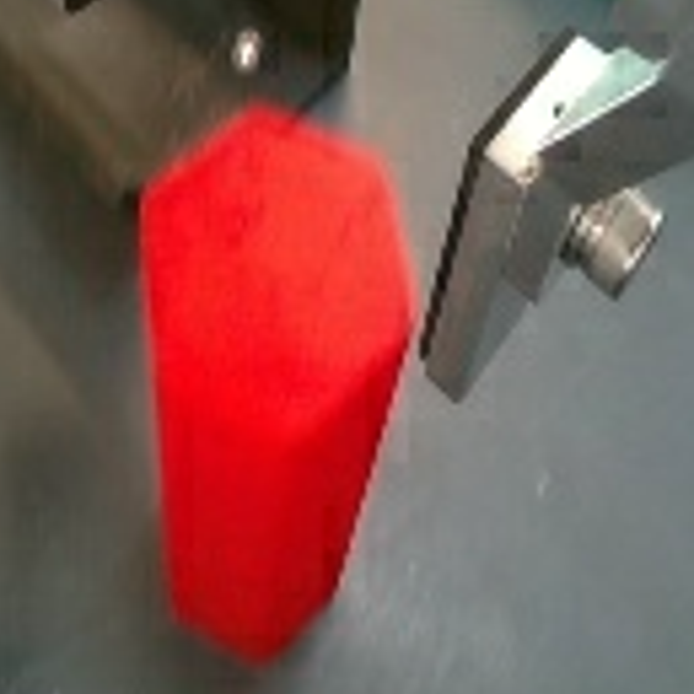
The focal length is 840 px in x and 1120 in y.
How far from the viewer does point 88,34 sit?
0.933 feet

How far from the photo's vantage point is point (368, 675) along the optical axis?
22.1 cm

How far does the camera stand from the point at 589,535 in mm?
245

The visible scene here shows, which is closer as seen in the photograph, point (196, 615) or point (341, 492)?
point (341, 492)

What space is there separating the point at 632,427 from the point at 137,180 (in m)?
0.15

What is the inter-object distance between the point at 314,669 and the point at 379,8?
0.19 meters

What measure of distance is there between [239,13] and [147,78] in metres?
0.04

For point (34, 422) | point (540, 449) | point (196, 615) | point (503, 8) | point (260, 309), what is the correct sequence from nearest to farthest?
point (260, 309), point (196, 615), point (34, 422), point (540, 449), point (503, 8)

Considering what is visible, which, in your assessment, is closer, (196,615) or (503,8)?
(196,615)

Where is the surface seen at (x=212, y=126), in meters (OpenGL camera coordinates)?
(-0.045, 0.055, -0.276)

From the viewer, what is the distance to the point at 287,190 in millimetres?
150

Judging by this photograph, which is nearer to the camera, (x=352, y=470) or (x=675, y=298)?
(x=352, y=470)

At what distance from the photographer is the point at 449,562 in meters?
0.24

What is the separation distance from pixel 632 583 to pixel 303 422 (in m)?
0.14

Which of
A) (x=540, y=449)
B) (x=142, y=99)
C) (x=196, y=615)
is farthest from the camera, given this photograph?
(x=142, y=99)

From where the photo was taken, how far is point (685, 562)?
0.808 ft

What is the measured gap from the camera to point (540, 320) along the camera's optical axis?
27.1 cm

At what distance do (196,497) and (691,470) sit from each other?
158 mm

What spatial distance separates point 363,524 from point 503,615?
4.0 centimetres

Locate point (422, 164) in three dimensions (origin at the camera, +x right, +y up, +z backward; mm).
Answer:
(25, 47, -290)

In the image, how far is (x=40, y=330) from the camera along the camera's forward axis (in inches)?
9.60

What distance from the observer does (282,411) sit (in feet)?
0.44

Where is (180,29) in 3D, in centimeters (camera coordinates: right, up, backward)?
(-5.9, 8.5, -29.1)
